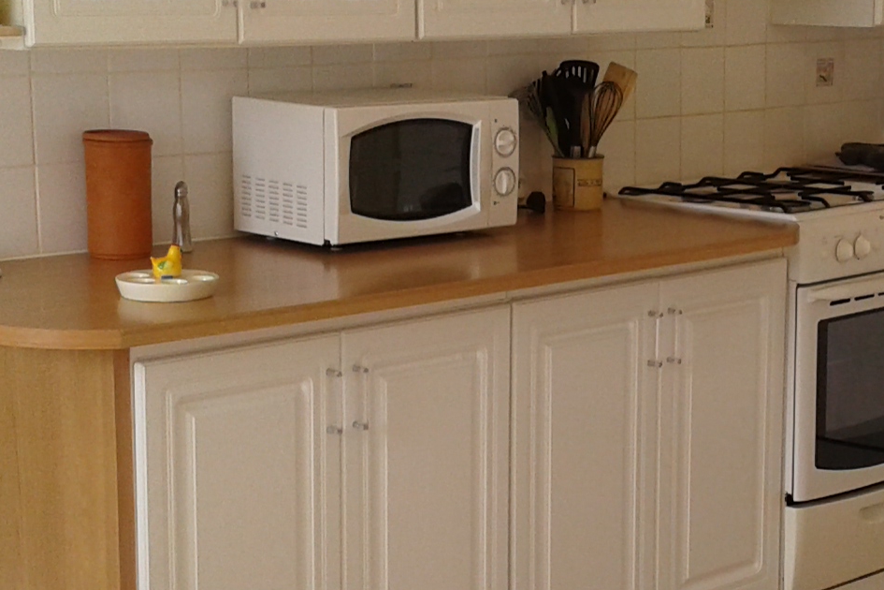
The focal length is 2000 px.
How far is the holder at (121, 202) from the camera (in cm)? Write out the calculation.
Endpoints: (116, 129), (118, 259)
Actual span ≈ 22.7 cm
Span in pixels = √((118 − 116)² + (259 − 129)²) = 130 px
Depth = focal length × actual span ÷ span in pixels = 2000 × 22.7 ÷ 130 = 349.2 cm
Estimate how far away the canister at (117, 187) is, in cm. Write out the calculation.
Endpoints: (117, 129), (118, 259)
Actual span ≈ 22.8 cm
Span in pixels = √((118 − 117)² + (259 − 129)²) = 130 px
Depth = focal length × actual span ÷ span in pixels = 2000 × 22.8 ÷ 130 = 350.8 cm
